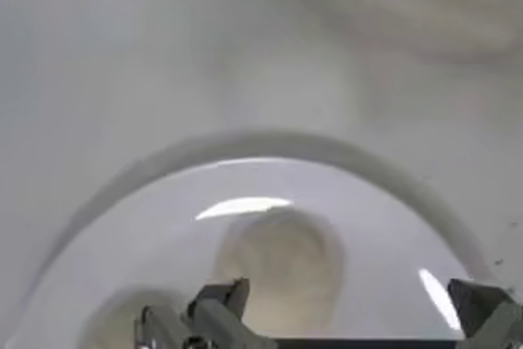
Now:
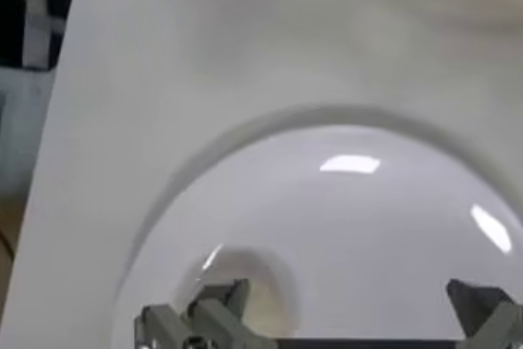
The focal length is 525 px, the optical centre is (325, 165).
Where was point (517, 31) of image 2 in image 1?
[484, 62]
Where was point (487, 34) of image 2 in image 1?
[451, 64]
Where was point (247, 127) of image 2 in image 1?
[178, 148]
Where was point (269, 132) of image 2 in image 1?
[202, 155]
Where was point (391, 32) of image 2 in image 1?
[346, 54]
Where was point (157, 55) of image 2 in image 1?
[82, 60]
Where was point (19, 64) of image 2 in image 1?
out of view
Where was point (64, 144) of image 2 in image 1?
out of view
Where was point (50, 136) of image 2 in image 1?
out of view
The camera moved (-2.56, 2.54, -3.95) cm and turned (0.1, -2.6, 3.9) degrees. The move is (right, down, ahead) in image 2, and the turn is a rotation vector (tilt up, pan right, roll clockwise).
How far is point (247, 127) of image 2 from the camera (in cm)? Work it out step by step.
Match in image 1: (178, 148)
Lens distortion: small
Without the rotation = (178, 148) rotated by (-0.1, 2.6, -3.9) degrees = (203, 158)
Disparity in x = 203 - 247 = -44 px
Pixels from centre = 203 - 325 = -122 px
Depth = (focal length · move right - pixels from centre · move ahead) / disparity = (525 · (-2.56) - (-122) · (-3.95)) / (-44) = (-1344 - 481.9) / (-44) = -1825.9 / (-44) = 41.5 cm
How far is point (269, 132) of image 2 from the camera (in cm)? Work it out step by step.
Match in image 1: (202, 155)
Lens distortion: small
Without the rotation = (202, 155) rotated by (-0.1, 2.6, -3.9) degrees = (227, 164)
Disparity in x = 227 - 269 = -42 px
Pixels from centre = 227 - 325 = -98 px
Depth = (focal length · move right - pixels from centre · move ahead) / disparity = (525 · (-2.56) - (-98) · (-3.95)) / (-42) = (-1344 - 387.1) / (-42) = -1731.1 / (-42) = 41.2 cm
